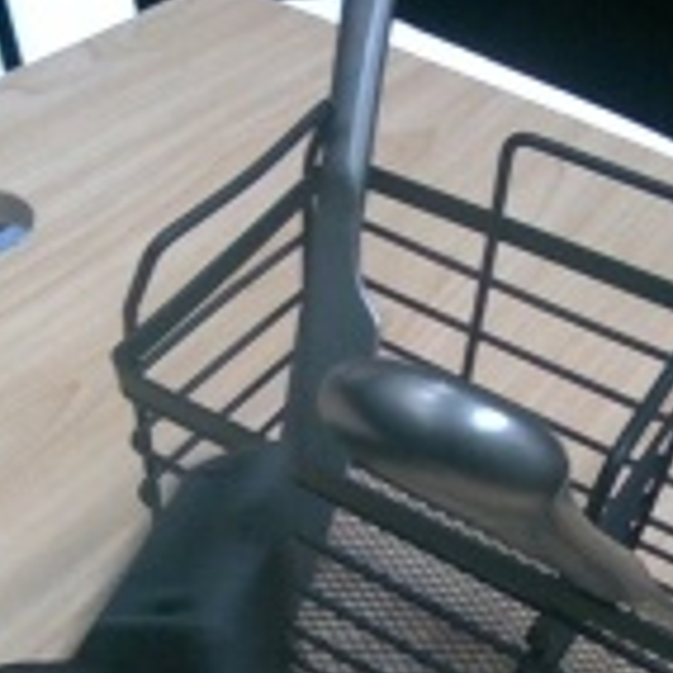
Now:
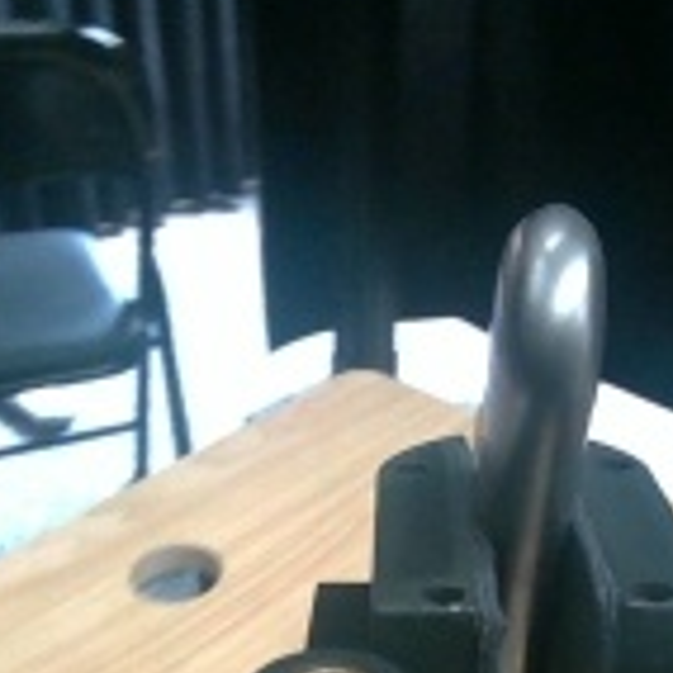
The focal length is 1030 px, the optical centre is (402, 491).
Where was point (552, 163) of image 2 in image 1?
out of view
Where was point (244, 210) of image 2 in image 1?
out of view
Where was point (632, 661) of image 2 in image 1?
on the gripper
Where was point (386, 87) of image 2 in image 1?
out of view
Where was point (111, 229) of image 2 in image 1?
out of view
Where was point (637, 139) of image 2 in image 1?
out of view
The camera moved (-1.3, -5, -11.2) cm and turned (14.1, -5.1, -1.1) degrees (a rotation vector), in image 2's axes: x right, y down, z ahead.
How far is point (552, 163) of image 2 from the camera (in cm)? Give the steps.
Match in image 1: out of view, so can't triangulate
Estimated depth ≈ 152.5 cm
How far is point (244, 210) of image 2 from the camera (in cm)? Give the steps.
Match in image 1: out of view, so can't triangulate
Estimated depth ≈ 257.6 cm
